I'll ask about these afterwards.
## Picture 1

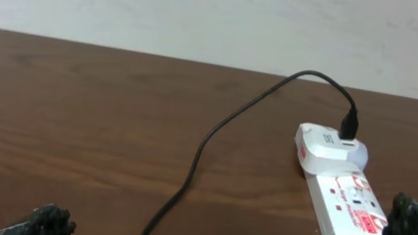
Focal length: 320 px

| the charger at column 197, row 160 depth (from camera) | 37 cm |
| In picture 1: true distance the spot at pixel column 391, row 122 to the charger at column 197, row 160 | 35 cm |
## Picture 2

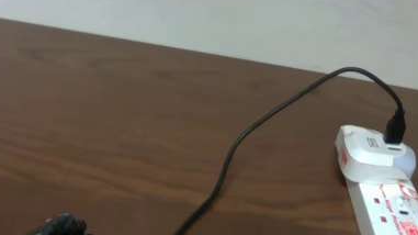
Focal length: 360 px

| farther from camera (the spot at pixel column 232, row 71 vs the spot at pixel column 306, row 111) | the spot at pixel column 232, row 71 |
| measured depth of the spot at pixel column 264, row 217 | 32 cm |
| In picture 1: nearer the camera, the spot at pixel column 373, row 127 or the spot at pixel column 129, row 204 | the spot at pixel column 129, row 204 |
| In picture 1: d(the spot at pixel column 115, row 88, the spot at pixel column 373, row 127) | 40 cm |
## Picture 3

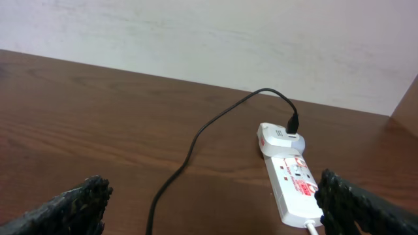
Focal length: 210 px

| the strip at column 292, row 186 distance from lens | 30 cm |
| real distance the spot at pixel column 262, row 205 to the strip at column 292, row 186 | 5 cm |
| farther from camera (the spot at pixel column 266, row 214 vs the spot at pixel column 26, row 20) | the spot at pixel column 26, row 20 |
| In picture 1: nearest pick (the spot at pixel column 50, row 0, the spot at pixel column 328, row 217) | the spot at pixel column 328, row 217 |
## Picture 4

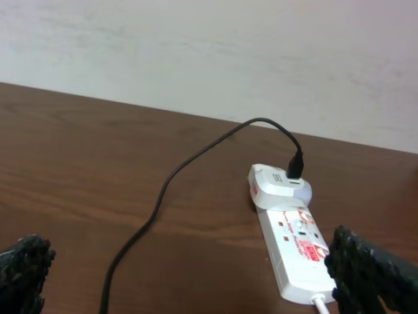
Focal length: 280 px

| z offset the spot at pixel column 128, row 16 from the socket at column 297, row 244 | 20 cm |
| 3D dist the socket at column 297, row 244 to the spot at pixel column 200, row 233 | 11 cm |
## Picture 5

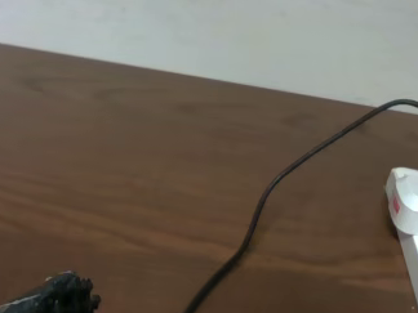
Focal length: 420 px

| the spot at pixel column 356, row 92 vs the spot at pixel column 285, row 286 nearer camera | the spot at pixel column 285, row 286 |
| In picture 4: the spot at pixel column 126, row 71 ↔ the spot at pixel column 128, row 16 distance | 11 cm |
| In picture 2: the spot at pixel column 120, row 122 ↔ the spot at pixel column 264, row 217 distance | 20 cm |
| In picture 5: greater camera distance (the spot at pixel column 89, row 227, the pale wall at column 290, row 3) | the pale wall at column 290, row 3 |
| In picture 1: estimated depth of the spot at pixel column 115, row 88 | 49 cm |
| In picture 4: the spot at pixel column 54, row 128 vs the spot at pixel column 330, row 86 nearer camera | the spot at pixel column 54, row 128 |
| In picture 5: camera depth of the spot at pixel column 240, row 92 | 59 cm |
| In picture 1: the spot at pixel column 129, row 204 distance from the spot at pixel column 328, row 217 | 19 cm |
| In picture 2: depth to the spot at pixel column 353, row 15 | 55 cm |
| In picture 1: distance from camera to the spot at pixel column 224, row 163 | 38 cm |
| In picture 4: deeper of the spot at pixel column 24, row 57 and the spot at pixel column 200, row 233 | the spot at pixel column 24, row 57 |
